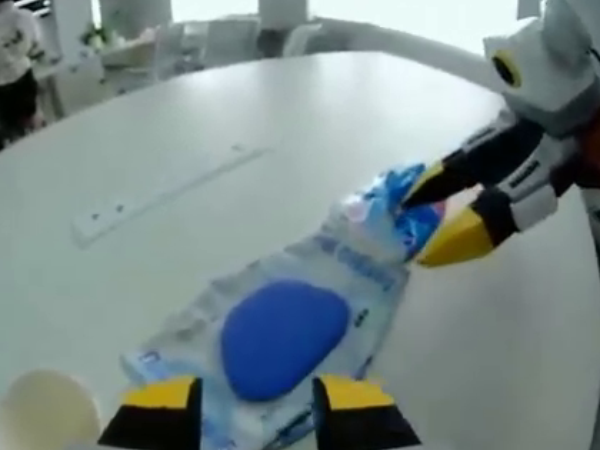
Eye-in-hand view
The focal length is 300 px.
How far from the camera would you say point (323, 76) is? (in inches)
About 35 in.
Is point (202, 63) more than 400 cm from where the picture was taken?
No.
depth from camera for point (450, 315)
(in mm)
About 248 mm.
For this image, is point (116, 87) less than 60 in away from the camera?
No.
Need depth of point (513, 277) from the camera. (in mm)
About 291 mm.
